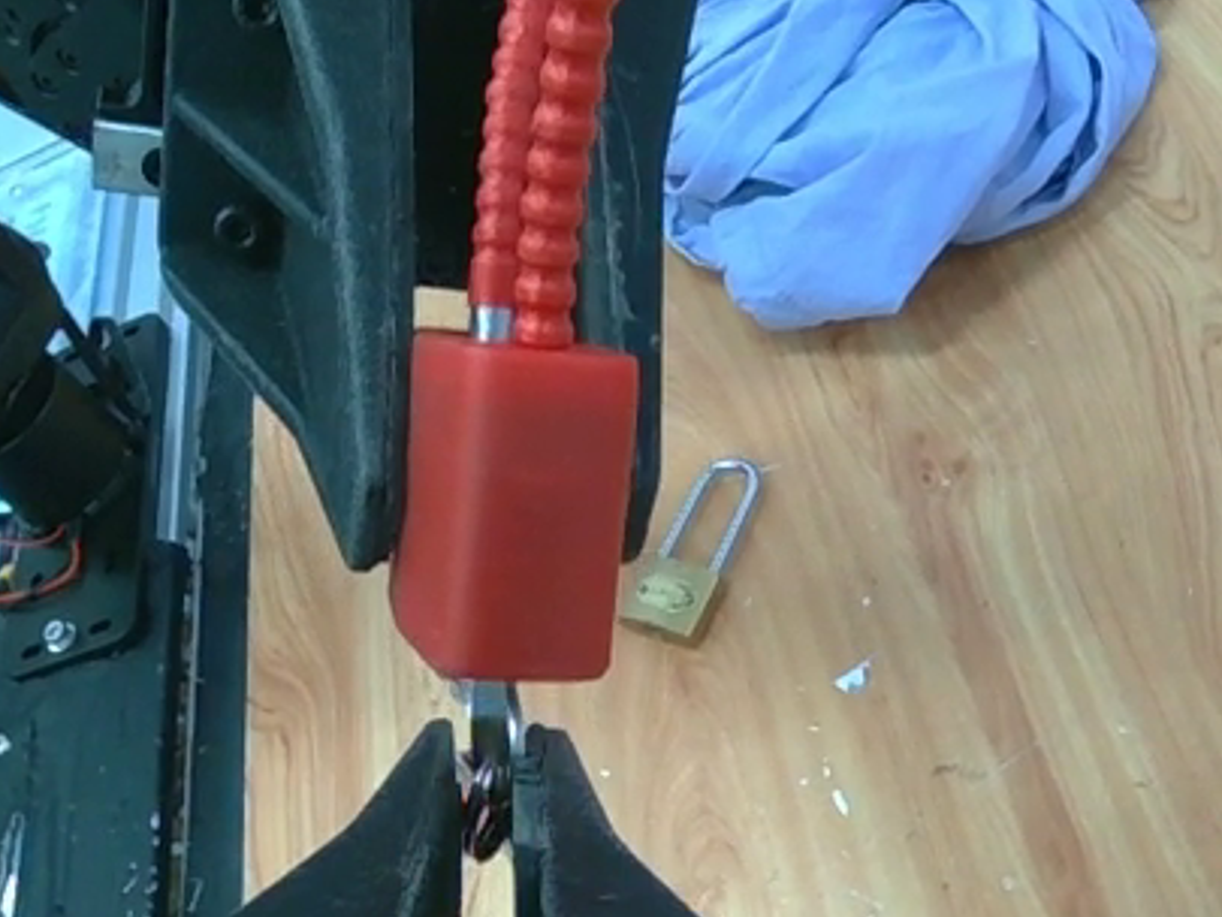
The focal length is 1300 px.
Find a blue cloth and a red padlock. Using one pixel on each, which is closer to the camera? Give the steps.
Blue cloth: at (924, 52), depth: about 48.1 cm
Red padlock: at (523, 408), depth: about 11.4 cm
Compare the depths: 11.4 < 48.1
Closer: red padlock
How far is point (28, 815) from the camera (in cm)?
51.7
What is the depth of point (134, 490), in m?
0.58
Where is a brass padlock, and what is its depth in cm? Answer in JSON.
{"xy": [674, 589], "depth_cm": 44.6}
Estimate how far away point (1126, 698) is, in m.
0.38
